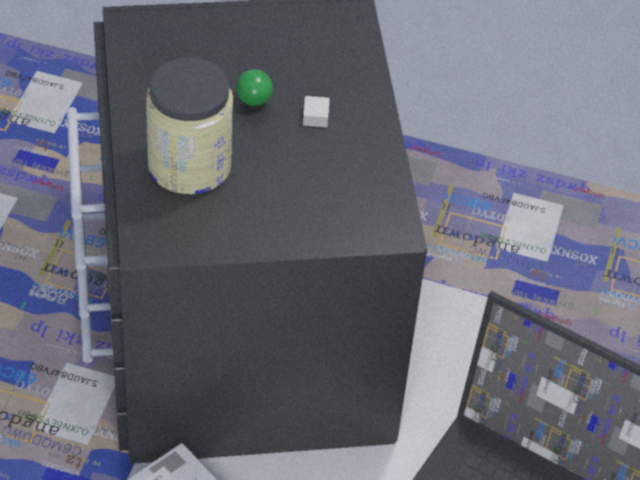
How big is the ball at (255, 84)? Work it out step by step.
True size ≈ 3.8 cm
Edge pixels: (255, 70), (255, 105)
Size in pixels = 105 − 70 = 35 px
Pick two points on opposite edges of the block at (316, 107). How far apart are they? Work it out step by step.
True size ≈ 3.3 cm
Edge pixels: (315, 125), (317, 97)
Size in pixels = √((317 − 315)² + (125 − 97)²) = 28 px
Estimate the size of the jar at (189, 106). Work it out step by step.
True size ≈ 14.3 cm
Edge pixels: (189, 58), (189, 193)
Size in pixels = 193 − 58 = 135 px
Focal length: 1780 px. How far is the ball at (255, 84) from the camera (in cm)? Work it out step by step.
Depth = focal length × true size / size in pixels = 1780 × 3.8 / 35 = 193.3 cm
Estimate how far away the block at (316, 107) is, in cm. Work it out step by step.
Depth = focal length × true size / size in pixels = 1780 × 3.3 / 28 = 209.8 cm
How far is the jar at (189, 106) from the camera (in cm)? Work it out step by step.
Depth = focal length × true size / size in pixels = 1780 × 14.3 / 135 = 188.5 cm
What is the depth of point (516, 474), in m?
2.084
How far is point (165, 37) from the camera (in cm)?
203.8
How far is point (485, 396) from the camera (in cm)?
208.8
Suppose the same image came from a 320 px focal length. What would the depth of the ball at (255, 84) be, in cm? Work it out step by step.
Depth = focal length × true size / size in pixels = 320 × 3.8 / 35 = 34.7 cm
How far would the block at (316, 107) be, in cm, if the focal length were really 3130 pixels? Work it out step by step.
Depth = focal length × true size / size in pixels = 3130 × 3.3 / 28 = 368.9 cm
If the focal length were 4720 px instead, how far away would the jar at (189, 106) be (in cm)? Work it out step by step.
Depth = focal length × true size / size in pixels = 4720 × 14.3 / 135 = 500.0 cm
